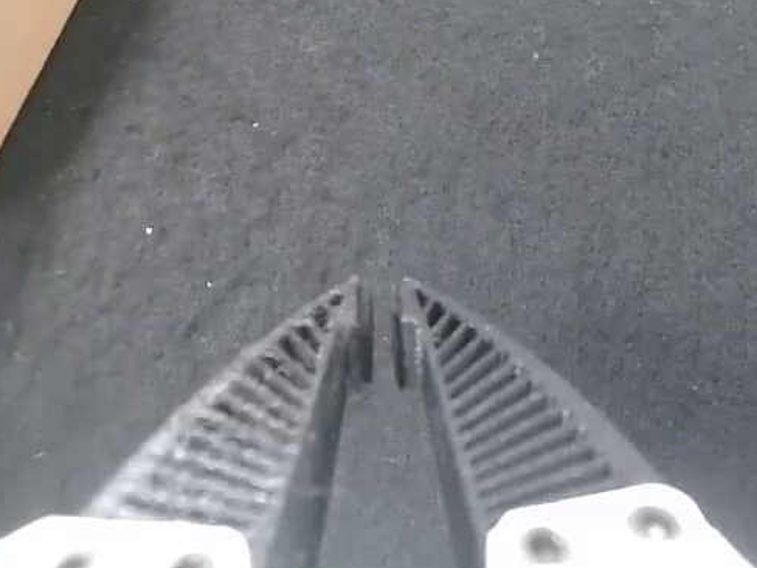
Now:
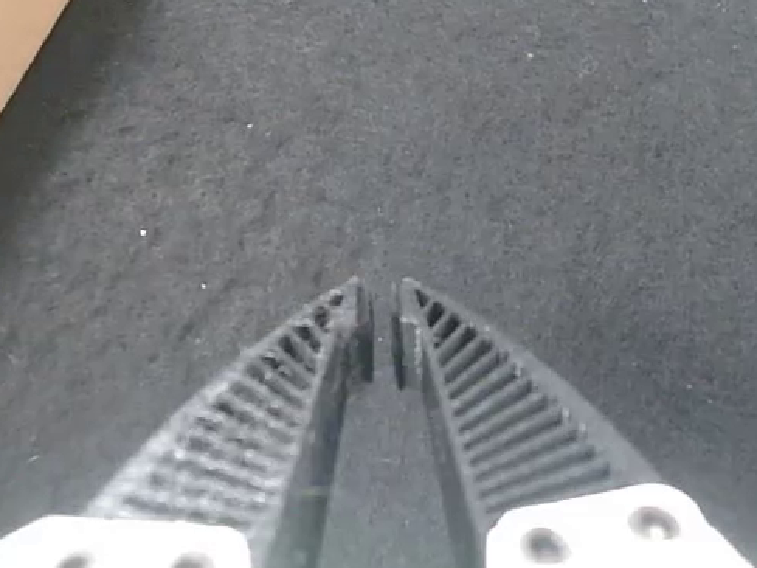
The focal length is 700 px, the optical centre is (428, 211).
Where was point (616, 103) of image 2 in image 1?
[622, 103]
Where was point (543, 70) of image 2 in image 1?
[549, 71]
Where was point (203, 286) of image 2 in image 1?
[209, 285]
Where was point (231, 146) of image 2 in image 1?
[238, 145]
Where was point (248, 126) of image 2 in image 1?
[255, 125]
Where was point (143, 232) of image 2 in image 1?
[149, 230]
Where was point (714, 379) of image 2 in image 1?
[719, 380]
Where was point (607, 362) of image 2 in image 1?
[612, 363]
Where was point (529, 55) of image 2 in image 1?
[535, 55]
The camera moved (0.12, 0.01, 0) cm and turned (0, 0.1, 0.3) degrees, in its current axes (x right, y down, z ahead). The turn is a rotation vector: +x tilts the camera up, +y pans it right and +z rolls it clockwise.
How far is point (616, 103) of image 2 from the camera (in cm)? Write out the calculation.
Match in image 1: (622, 103)
Lens distortion: small
Without the rotation = (622, 103) rotated by (0, -0.1, -0.3) degrees = (620, 102)
Parallax in x = 620 - 616 = 4 px, too small to triangulate
Estimated depth ≈ 21.6 cm
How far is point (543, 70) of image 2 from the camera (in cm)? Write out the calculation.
Match in image 1: (549, 71)
Lens distortion: small
Without the rotation = (549, 71) rotated by (0, -0.1, -0.3) degrees = (547, 70)
Parallax in x = 547 - 543 = 4 px, too small to triangulate
Estimated depth ≈ 22.3 cm
